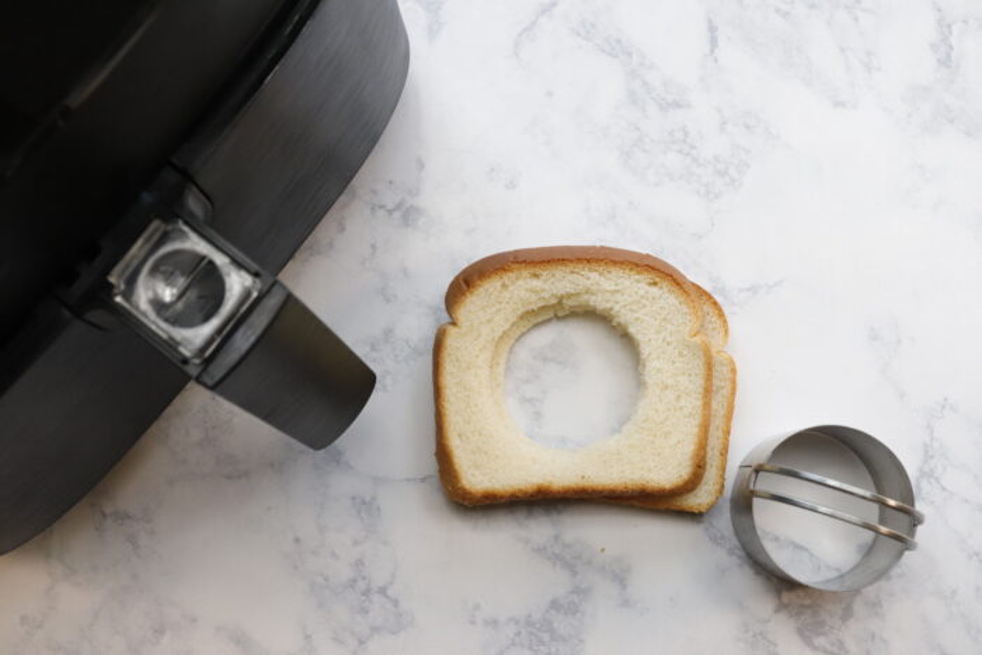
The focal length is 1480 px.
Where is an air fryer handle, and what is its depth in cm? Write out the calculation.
Location: (237, 331)
Edges: (131, 247), (352, 418)
Span in pixels = √((352 − 131)² + (418 − 247)²) = 279 px
Real span ≈ 9.0 cm
Depth = focal length × real span / span in pixels = 1480 × 9.0 / 279 = 47.7 cm
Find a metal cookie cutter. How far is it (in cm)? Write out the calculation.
Location: (884, 497)
Edges: (734, 488), (923, 519)
Span in pixels = √((923 − 734)² + (519 − 488)²) = 192 px
Real span ≈ 7.7 cm
Depth = focal length × real span / span in pixels = 1480 × 7.7 / 192 = 59.4 cm
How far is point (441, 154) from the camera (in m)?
0.626
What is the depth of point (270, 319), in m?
0.477
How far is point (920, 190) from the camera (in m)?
0.633
